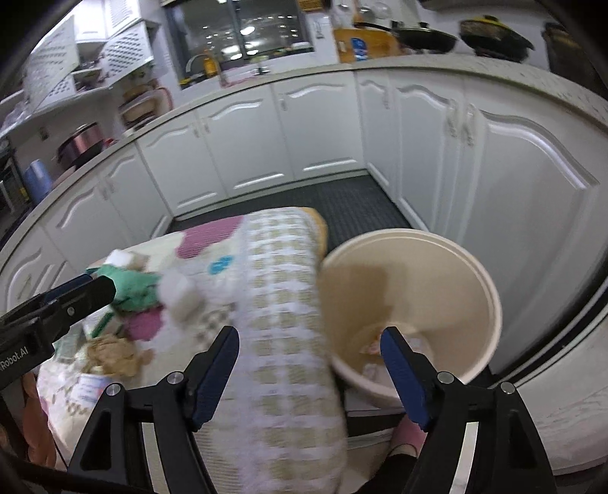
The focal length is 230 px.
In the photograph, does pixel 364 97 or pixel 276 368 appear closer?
pixel 276 368

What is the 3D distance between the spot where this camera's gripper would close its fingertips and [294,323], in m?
0.079

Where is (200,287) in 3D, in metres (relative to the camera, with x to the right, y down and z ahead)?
(-0.126, 0.020, 0.262)

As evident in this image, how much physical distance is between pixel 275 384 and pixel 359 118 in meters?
1.426

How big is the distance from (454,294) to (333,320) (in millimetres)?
215

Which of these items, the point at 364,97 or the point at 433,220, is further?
the point at 364,97

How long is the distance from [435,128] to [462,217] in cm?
27.7

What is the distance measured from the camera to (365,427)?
20.23 inches

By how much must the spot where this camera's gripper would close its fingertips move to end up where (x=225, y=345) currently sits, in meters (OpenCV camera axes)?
(-0.037, -0.003, -0.033)

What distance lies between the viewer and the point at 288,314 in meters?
0.212

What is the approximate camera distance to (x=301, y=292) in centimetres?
22.9

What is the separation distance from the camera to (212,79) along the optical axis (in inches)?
47.84

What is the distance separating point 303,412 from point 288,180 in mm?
1433

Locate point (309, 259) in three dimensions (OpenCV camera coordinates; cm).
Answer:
(0.5, -1.2, 26.9)

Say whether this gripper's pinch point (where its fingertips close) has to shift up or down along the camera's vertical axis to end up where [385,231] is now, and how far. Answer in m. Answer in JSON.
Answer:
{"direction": "up", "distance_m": 0.100}

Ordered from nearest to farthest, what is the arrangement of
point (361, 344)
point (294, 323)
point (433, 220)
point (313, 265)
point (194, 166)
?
point (294, 323) → point (313, 265) → point (361, 344) → point (433, 220) → point (194, 166)

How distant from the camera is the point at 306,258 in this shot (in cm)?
26.6

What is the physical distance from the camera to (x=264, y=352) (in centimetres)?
19.1

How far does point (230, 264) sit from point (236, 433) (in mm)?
193

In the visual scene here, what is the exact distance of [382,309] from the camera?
473mm

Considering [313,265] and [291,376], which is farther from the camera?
[313,265]

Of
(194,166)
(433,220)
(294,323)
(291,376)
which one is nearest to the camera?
(291,376)

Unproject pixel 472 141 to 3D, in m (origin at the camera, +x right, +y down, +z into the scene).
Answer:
(0.399, -0.309, 0.392)

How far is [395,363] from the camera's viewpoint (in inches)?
3.68

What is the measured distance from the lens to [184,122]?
1.025 meters

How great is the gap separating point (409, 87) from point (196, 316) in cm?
86.9

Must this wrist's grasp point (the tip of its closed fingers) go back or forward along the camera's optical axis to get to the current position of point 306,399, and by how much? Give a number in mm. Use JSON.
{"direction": "forward", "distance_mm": 29}
